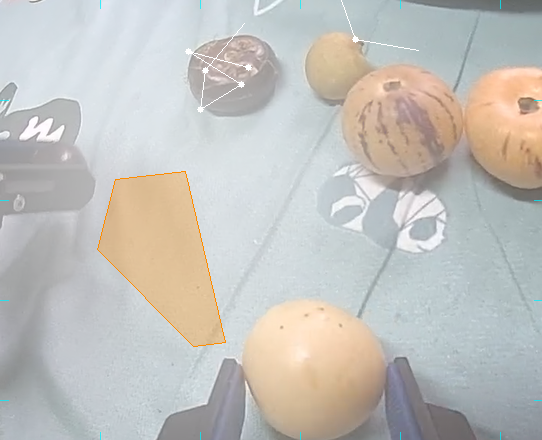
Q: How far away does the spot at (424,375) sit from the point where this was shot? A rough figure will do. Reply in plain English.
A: 128 mm from the camera.
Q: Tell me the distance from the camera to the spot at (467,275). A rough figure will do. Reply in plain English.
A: Maybe 139 mm.
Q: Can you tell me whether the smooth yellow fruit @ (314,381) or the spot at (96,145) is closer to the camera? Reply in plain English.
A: I'd say the smooth yellow fruit @ (314,381).
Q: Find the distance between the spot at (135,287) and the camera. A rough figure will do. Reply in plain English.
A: Roughly 176 mm.
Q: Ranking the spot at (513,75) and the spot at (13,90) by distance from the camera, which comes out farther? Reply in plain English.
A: The spot at (13,90), by depth.
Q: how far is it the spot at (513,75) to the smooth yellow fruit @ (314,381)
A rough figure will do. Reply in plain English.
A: I get 122 mm.
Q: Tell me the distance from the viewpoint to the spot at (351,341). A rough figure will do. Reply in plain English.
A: About 108 mm.
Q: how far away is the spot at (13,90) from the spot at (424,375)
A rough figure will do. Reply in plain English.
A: Best guess: 318 mm.
